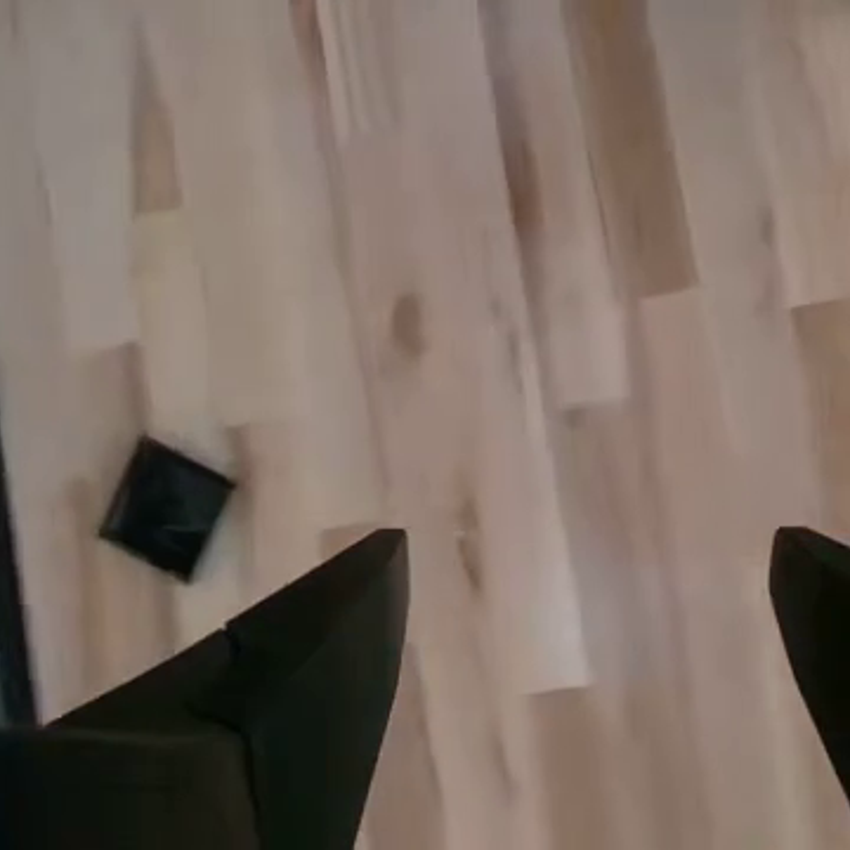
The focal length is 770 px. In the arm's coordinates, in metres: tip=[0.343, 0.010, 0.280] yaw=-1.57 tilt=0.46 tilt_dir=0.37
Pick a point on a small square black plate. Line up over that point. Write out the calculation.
Small square black plate: at (171, 494)
Where the gripper would land: (649, 496)
Gap right in the picture ≈ -0.253 m
Gap up in the picture ≈ 0.000 m
Picture right, in the arm's axes = (cos(yaw), sin(yaw)) = (cos(-1.57), sin(-1.57)) = (0.001, -1.000)
Picture up, in the arm's axes = (-sin(yaw), cos(yaw)) = (1.000, 0.001)
Move = gap right × picture right + gap up × picture up = -0.253 × (0.001, -1.000) + 0.000 × (1.000, 0.001) = (0.000, 0.253) m
New position = tip + move = (0.343, 0.010) + (0.000, 0.253) = (0.343, 0.263) m
Length of the move = √(0.000² + 0.253²) = 0.253 m
Lined up before moving (within 0.02 m)? 0.253 ≥ 0.02, so no
